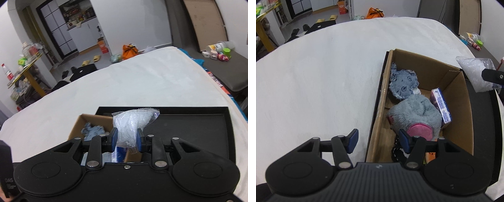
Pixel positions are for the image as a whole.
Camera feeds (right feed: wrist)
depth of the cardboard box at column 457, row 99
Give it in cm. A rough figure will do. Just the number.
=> 18
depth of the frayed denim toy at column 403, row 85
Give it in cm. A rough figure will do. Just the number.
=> 19
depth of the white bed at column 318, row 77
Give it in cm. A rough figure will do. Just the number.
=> 28
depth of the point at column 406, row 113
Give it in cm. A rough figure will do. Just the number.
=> 16
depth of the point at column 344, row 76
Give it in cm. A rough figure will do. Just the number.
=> 28
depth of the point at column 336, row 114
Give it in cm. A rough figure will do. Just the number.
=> 23
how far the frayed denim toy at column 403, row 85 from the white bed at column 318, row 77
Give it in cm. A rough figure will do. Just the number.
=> 23
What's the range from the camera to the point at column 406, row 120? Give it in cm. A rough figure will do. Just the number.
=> 16
